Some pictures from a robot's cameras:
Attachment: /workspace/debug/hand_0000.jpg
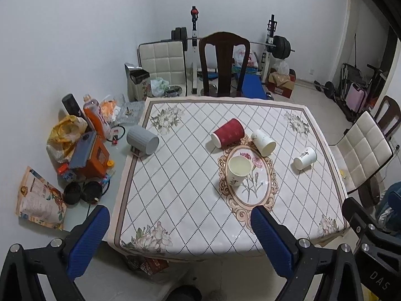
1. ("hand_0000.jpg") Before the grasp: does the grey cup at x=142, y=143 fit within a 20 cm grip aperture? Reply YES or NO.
YES
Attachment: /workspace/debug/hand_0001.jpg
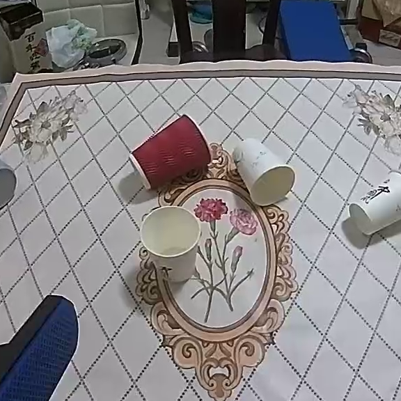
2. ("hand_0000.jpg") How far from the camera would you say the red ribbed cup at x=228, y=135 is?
59.5 cm
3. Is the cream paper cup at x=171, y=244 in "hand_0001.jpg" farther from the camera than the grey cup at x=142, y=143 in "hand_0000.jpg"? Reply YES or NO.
NO
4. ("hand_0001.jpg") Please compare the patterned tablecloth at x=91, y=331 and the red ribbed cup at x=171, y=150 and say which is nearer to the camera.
The patterned tablecloth
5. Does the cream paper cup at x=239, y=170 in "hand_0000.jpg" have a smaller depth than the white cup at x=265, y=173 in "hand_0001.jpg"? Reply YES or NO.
YES
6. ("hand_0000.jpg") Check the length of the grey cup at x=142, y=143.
13.1 cm
